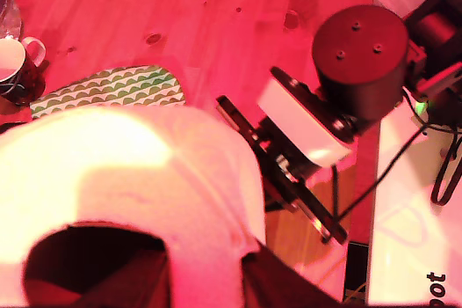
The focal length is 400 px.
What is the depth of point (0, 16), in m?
0.659
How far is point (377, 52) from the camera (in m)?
0.258
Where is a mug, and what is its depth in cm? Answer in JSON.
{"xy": [3, 66], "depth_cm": 61.9}
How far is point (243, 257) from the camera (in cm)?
10.1
